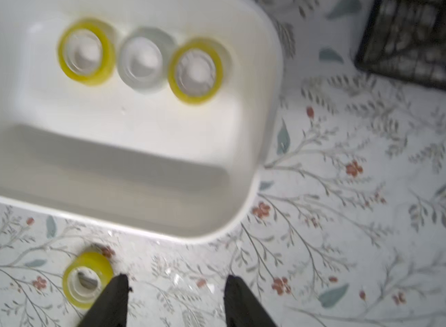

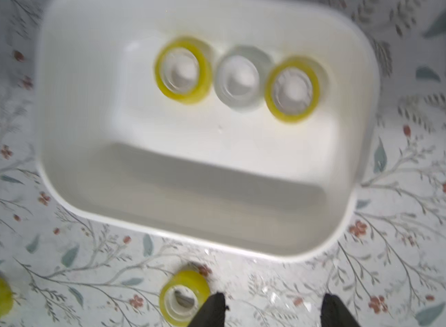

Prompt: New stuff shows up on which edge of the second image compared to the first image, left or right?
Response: Left.

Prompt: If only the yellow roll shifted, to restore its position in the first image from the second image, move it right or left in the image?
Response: Left.

